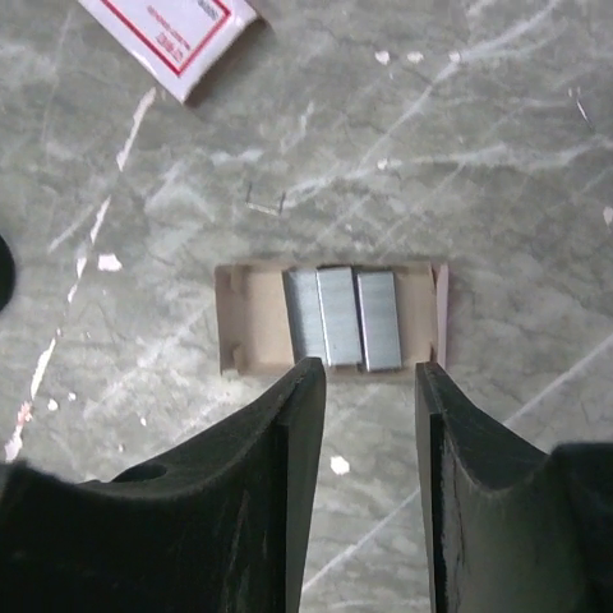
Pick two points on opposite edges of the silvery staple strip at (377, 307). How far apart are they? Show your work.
Real size ≈ 3.5 cm
Endpoints: (374, 272), (384, 370)
Apparent size = √((384 - 374)² + (370 - 272)²) = 99 px
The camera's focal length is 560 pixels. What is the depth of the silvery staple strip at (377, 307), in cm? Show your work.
Depth = focal length × real size / apparent size = 560 × 3.5 / 99 = 19.8 cm
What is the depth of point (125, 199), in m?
0.197
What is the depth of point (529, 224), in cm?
19.1
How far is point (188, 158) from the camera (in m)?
0.194
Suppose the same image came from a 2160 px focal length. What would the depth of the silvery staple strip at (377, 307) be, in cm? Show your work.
Depth = focal length × real size / apparent size = 2160 × 3.5 / 99 = 76.4 cm
